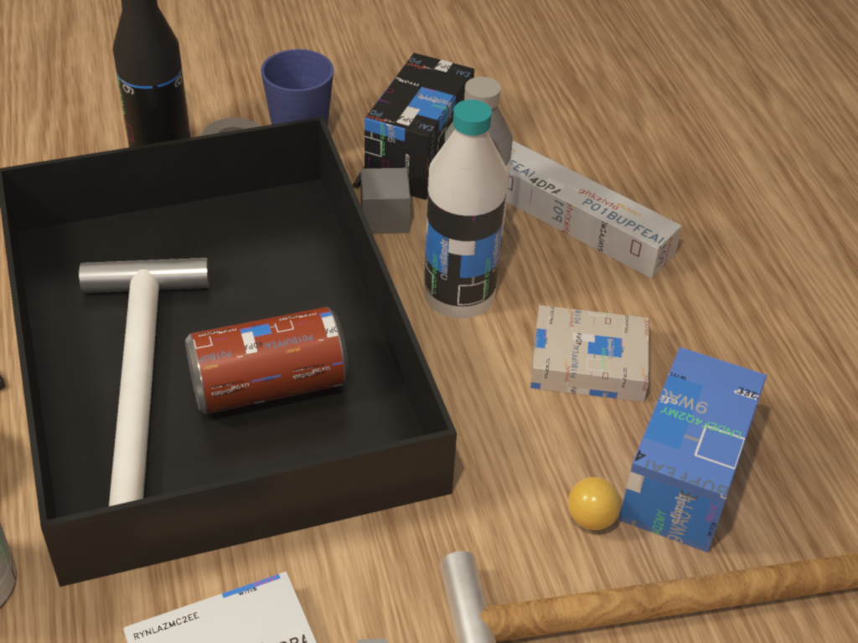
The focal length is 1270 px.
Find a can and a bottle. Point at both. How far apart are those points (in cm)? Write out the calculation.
Can: at (266, 359), depth ≈ 99.9 cm
Bottle: at (465, 217), depth ≈ 103.8 cm
Offset in the image plane ≈ 19.5 cm
Depth offset = 103.8 − 99.9 = 3.9 cm
Distance = √(offset in the image plane² + depth offset²) = √(19.5² + 3.9²) = 19.9 cm
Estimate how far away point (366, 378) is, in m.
1.066
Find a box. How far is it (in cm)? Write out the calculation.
Location: (691, 449)
Opposite edges: (661, 535), (719, 360)
Size in the image = √((719 − 661)² + (535 − 360)²) = 184 px
Physical size ≈ 14.5 cm
Depth = focal length × physical size ÷ size in the image = 1270 × 14.5 ÷ 184 = 100.1 cm
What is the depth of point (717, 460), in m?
0.929
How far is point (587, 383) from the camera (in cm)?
105.5
